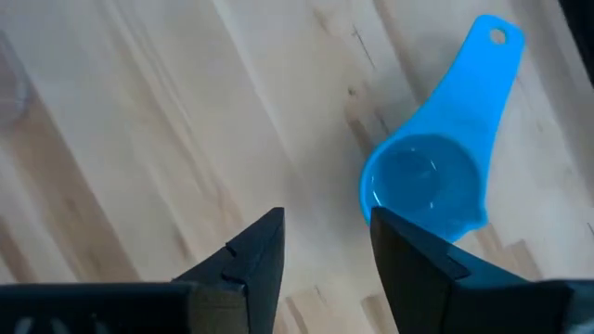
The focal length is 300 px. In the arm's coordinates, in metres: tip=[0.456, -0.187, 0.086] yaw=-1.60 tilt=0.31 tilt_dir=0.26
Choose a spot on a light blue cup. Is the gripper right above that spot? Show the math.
Light blue cup: pixel (436, 176)
Spot straight below the gripper: (331, 187)
Offset right in the picture: about 0.058 m
Offset up in the picture: about 0.010 m
Picture right, in the arm's axes = (cos(yaw), sin(yaw)) = (cos(-1.60), sin(-1.60)) = (-0.029, -1.000)
Picture up, in the arm's axes = (-sin(yaw), cos(yaw)) = (1.000, -0.029)
Move = offset right * picture right + offset up * picture up = 0.058 * (-0.029, -1.000) + 0.010 * (1.000, -0.029) = (0.008, -0.058) m
New position = tip + move = (0.456, -0.187) + (0.008, -0.058) = (0.464, -0.245) m
Distance to move = sqrt(0.008^2 + (-0.058)^2) = 0.059 m
Lined up (within 0.02 m)? 0.059 >= 0.02, so no
